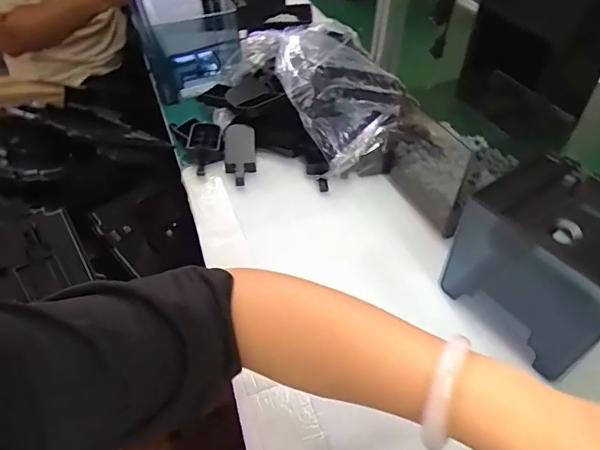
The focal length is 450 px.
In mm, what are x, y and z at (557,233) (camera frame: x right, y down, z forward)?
(229, 7, 390)

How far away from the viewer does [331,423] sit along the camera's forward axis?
0.400 metres

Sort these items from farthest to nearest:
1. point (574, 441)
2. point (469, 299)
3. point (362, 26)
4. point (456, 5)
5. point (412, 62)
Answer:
1. point (362, 26)
2. point (412, 62)
3. point (456, 5)
4. point (469, 299)
5. point (574, 441)

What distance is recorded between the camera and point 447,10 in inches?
32.67

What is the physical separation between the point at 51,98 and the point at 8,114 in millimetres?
116

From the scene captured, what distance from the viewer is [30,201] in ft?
1.829

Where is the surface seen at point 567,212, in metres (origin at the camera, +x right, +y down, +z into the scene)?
(0.247, -0.012, 0.406)

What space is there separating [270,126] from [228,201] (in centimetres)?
15.1

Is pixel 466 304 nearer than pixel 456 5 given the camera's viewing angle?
Yes

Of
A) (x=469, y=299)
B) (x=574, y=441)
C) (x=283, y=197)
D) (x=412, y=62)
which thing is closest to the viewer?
(x=574, y=441)

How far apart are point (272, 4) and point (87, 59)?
52.1 centimetres

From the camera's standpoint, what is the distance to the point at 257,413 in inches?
16.51

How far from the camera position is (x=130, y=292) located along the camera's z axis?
0.276m

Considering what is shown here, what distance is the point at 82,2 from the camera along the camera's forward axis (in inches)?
41.78

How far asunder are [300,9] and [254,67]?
0.316 m

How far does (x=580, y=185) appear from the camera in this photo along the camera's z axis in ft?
1.446

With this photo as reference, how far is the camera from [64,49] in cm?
111.9

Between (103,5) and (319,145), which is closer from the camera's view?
(319,145)

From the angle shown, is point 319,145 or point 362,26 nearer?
point 319,145

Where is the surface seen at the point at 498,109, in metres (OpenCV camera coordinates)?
(0.299, -0.172, 0.668)

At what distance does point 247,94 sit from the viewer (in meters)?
0.754

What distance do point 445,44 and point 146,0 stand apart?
1.980 feet

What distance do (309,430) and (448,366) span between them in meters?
0.203
